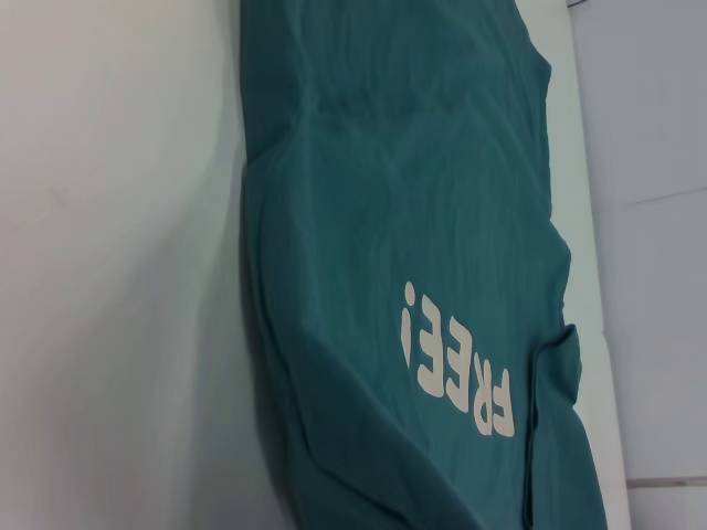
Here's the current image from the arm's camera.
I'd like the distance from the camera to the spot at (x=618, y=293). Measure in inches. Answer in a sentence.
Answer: The spot at (x=618, y=293) appears at a camera distance of 35.4 inches.
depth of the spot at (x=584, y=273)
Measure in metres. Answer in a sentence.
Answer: Measured from the camera, the spot at (x=584, y=273) is 0.831 metres away.
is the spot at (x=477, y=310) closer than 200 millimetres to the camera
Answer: No.
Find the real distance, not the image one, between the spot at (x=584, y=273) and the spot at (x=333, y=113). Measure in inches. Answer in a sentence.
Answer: A string stretched from the spot at (x=584, y=273) to the spot at (x=333, y=113) would measure 24.1 inches.
